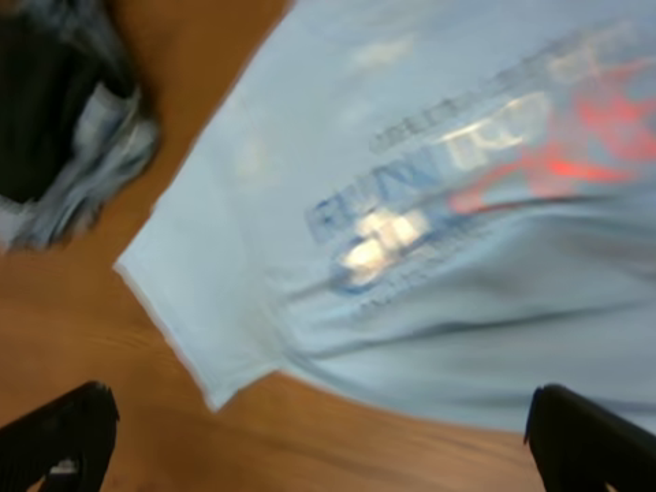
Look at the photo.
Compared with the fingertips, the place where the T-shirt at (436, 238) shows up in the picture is higher.
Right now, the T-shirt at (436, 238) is 25.8 cm from the gripper tips.
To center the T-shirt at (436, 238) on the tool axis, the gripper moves 8.5 cm right and 6.4 cm down.
